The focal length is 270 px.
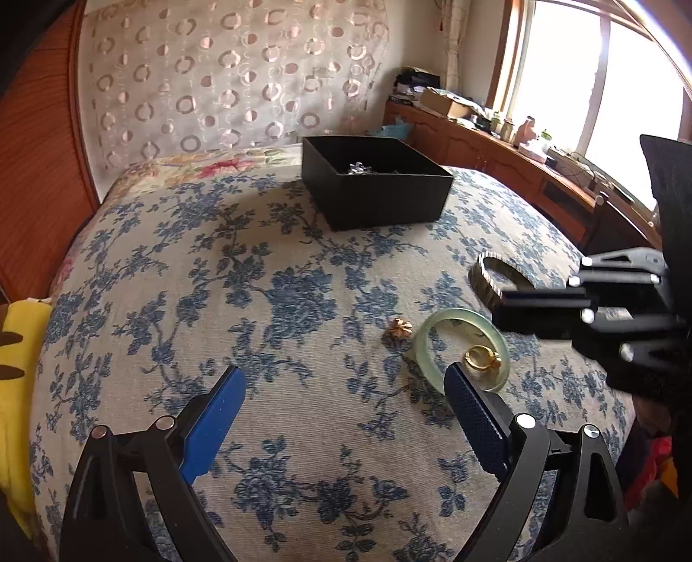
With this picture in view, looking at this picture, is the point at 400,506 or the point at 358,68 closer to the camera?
the point at 400,506

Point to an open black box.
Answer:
(376,194)

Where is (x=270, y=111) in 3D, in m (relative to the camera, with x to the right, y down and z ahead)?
(-0.561, -1.372, 1.597)

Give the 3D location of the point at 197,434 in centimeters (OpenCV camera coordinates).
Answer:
(-4.6, 4.4, 6.6)

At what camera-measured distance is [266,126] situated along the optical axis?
1.67 m

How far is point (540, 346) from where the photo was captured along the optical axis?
0.576ft

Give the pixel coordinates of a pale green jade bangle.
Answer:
(425, 341)

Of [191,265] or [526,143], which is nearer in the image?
[191,265]

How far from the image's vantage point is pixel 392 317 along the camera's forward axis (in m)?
0.18

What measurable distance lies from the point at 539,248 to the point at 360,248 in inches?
9.95

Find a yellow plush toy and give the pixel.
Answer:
[17,388]

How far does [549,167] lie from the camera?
1.05 m

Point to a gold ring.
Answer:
(480, 358)

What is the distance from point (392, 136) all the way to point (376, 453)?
1964mm

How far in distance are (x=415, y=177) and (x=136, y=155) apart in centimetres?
217.4

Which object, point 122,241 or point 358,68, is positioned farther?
point 358,68

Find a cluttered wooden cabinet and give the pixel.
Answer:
(495, 151)

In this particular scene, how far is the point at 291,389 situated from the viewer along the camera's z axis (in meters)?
0.14

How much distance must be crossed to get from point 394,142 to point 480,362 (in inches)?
11.31

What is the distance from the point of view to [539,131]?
106.5 cm

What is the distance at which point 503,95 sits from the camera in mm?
1300

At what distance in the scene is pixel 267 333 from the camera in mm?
161
